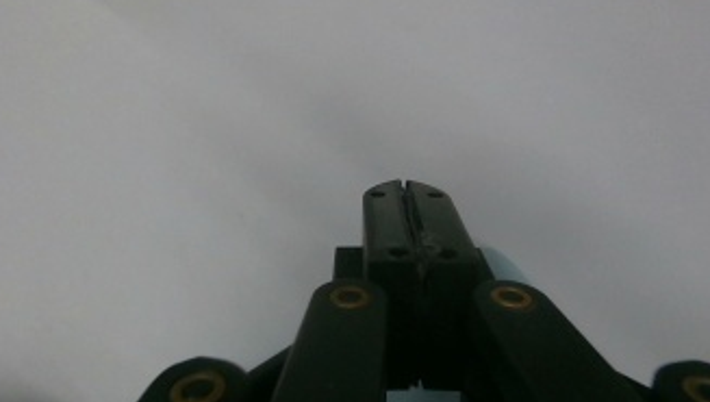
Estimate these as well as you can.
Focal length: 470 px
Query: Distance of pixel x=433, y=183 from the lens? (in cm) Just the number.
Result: 14.1
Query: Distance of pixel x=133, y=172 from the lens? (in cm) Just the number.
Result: 13.8
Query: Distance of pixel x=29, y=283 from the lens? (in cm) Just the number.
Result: 12.4
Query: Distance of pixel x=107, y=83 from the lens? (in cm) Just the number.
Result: 15.0
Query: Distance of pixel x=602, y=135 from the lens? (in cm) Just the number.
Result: 15.1
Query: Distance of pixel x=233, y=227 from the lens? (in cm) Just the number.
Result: 13.2
